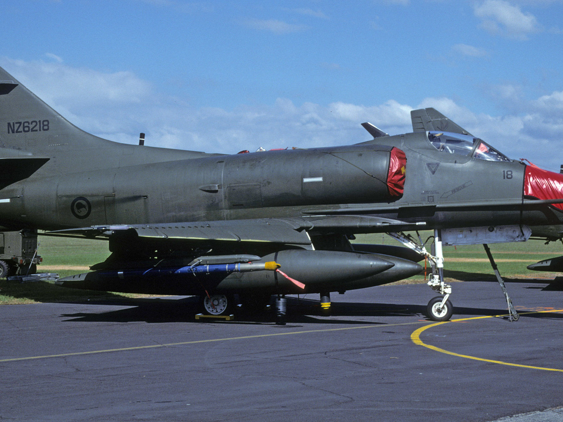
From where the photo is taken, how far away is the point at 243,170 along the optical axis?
14.1m

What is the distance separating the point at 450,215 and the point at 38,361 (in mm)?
8816

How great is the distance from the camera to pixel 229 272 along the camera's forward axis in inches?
515

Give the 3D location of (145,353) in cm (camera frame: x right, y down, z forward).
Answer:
(-223, 233, 995)

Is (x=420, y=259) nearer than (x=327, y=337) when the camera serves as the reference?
No

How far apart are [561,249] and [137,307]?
153 feet

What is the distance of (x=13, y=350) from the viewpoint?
33.6 ft

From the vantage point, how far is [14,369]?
867 centimetres

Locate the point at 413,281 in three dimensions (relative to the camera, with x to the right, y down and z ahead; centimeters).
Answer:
(513, 274, 2354)

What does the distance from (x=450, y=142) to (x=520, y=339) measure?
4.79 meters

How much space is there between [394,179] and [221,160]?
420cm

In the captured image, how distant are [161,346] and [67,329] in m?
3.12

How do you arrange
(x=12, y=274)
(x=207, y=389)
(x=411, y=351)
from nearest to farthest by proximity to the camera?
(x=207, y=389) < (x=411, y=351) < (x=12, y=274)

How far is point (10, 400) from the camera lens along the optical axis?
697cm

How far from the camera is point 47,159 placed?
51.8 ft

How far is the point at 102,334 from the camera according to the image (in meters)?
12.0

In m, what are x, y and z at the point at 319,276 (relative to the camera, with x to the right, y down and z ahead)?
(0.79, 1.36, 12.59)

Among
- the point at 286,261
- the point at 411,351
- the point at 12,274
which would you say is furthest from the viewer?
the point at 12,274

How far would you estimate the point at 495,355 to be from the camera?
9.24 metres

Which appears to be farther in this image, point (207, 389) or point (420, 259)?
point (420, 259)

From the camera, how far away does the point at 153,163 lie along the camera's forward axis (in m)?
15.2

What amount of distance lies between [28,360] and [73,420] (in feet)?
12.2

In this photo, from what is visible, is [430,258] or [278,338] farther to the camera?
[430,258]
